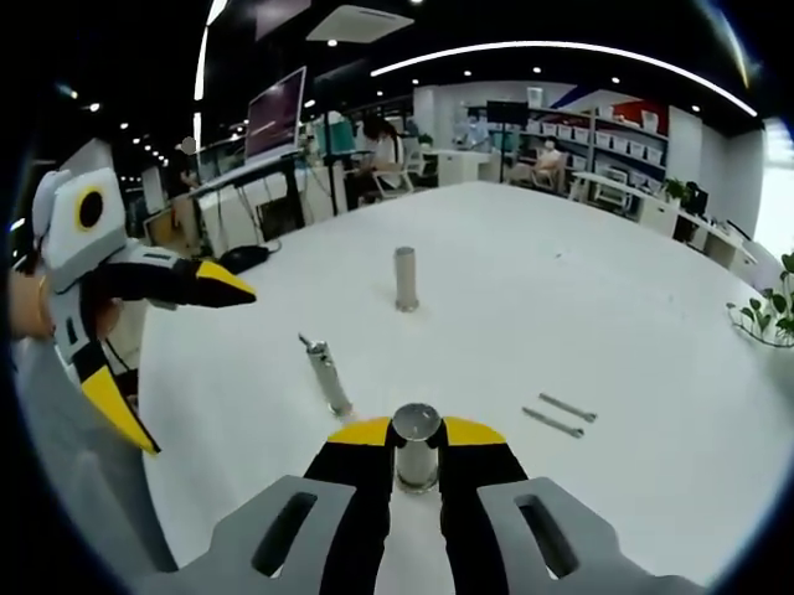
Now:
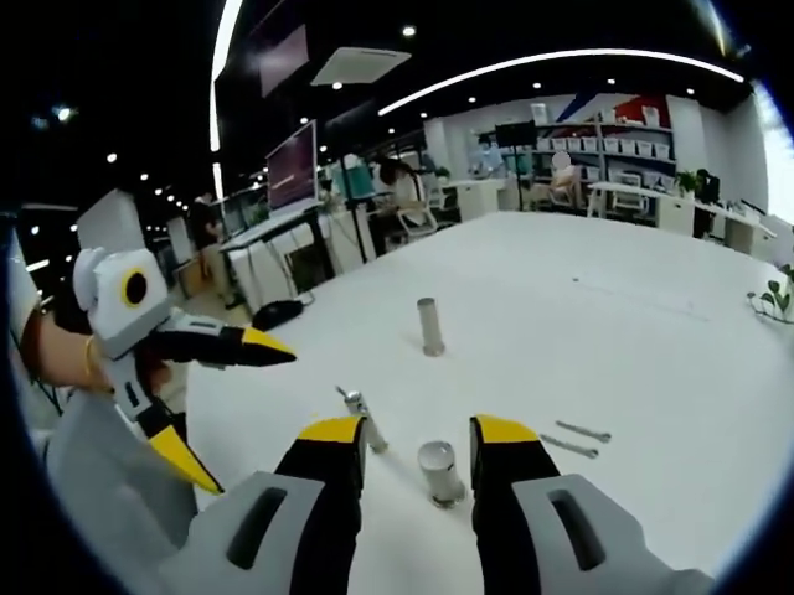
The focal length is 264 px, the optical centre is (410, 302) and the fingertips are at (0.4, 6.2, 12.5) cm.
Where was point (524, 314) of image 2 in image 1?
[504, 280]
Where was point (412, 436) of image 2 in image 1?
[382, 397]
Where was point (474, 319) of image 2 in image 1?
[451, 278]
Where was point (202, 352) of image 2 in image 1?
[154, 289]
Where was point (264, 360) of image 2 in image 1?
[222, 300]
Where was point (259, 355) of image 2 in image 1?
[216, 293]
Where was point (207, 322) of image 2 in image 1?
[162, 254]
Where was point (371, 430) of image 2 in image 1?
[336, 387]
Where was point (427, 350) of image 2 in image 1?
[399, 305]
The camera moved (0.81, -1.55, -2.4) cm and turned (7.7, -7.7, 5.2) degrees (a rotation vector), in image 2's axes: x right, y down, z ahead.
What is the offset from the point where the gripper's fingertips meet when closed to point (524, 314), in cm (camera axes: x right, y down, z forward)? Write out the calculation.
Match in image 1: (504, 280)
Lens distortion: too large to triangulate
Estimated depth ≈ 33.0 cm
Right of the camera ≈ 15.3 cm
Down from the camera ≈ 1.5 cm
Offset = (right, down, depth) − fingertips = (15.3, 1.5, 33.0) − (0.4, 6.2, 12.5) = (14.9, -4.7, 20.5) cm
Between the fingers? no
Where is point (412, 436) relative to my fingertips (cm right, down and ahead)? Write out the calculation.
Match in image 1: (382, 397)
Lens distortion: too large to triangulate
Estimated depth ≈ 20.1 cm
Right of the camera ≈ 0.2 cm
Down from the camera ≈ 11.3 cm
Offset = (right, down, depth) − fingertips = (0.2, 11.3, 20.1) − (0.4, 6.2, 12.5) = (-0.2, 5.1, 7.6) cm
Between the fingers? no
